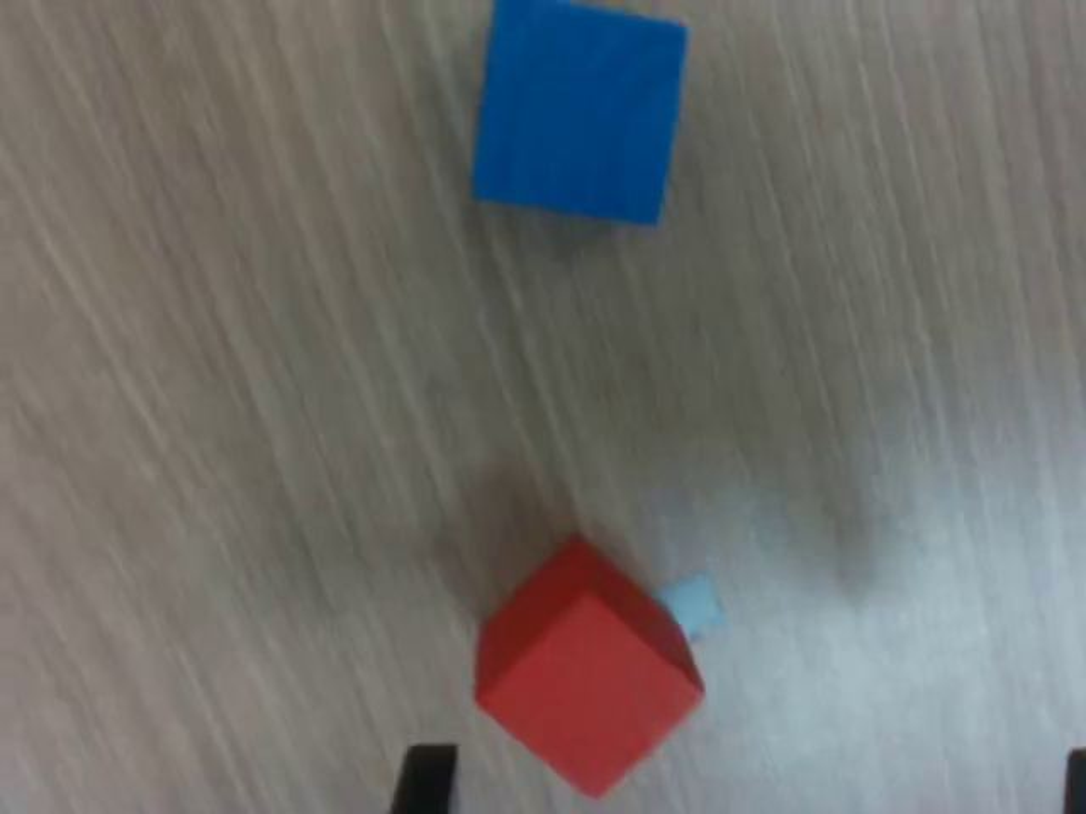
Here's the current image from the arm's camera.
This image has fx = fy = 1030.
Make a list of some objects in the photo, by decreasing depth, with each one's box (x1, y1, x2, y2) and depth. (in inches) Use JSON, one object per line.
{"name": "light blue tape piece", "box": [657, 573, 725, 641], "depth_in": 7.1}
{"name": "red cube", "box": [475, 536, 704, 797], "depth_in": 6.1}
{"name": "blue cube", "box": [473, 0, 687, 224], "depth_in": 5.3}

